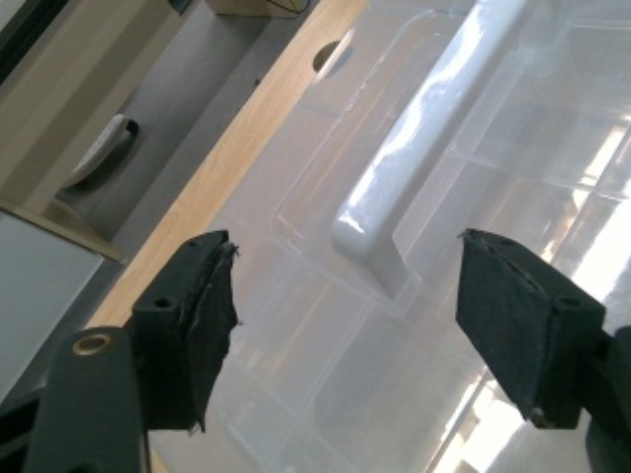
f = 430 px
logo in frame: no
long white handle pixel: (407, 166)
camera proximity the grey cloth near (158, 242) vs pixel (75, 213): not in frame
